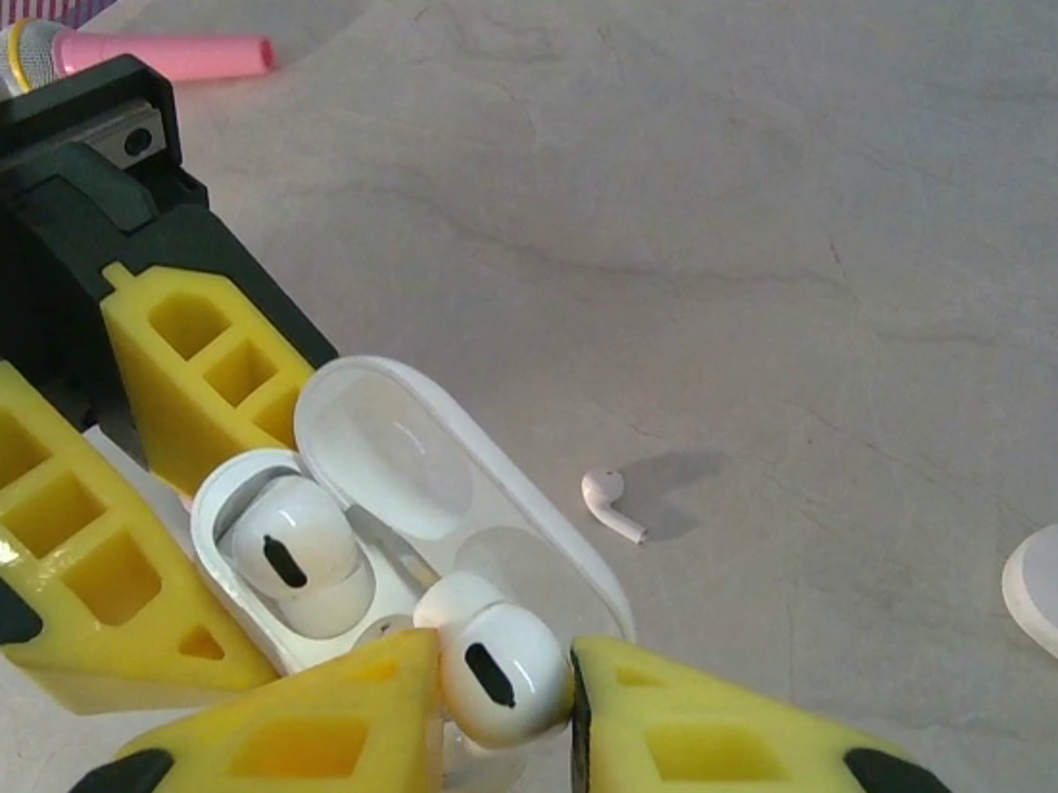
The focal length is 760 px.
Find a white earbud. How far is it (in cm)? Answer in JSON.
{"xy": [603, 484], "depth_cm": 28.6}
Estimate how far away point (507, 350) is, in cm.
33.3
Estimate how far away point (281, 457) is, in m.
0.11
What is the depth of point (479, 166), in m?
0.39
